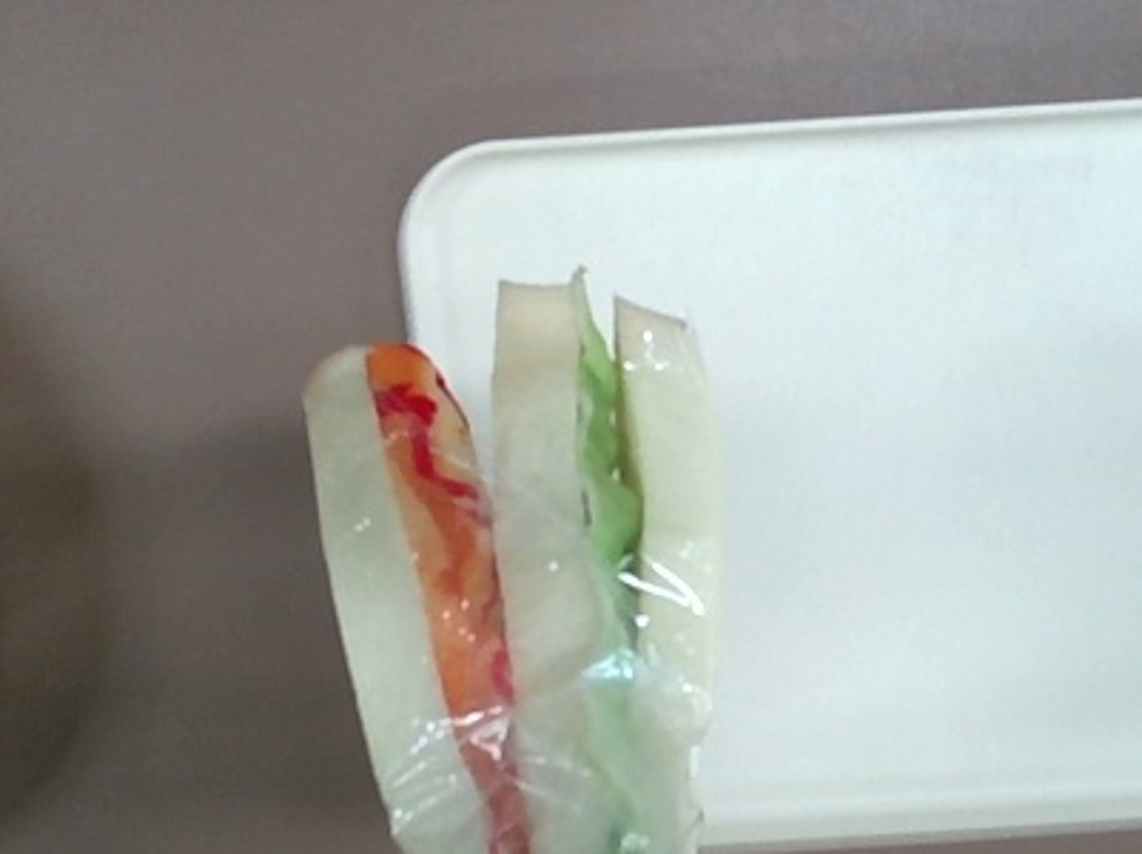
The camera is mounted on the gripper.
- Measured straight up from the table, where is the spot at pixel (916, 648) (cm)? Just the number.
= 0.0
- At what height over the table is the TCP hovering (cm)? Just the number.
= 24.2
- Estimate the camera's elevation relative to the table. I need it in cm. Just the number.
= 38.6
